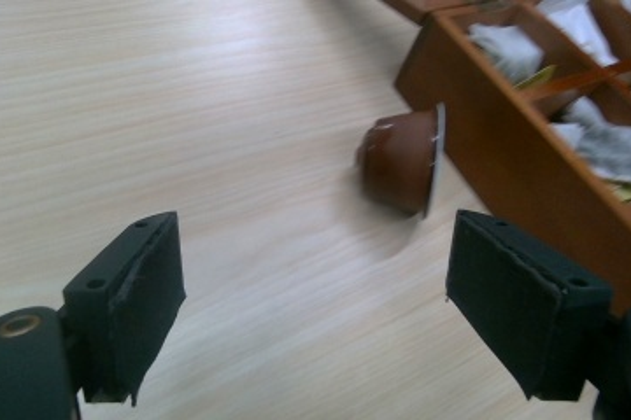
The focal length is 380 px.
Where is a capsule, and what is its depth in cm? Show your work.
Pixel: (398, 161)
Edges: (394, 207), (403, 115)
Size in the image = √((403 − 394)² + (207 − 115)²) = 92 px
True size ≈ 4.3 cm
Depth = focal length × true size ÷ size in the image = 380 × 4.3 ÷ 92 = 17.8 cm
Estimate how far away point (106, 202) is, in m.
0.172
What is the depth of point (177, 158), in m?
0.189
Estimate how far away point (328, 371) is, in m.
0.150
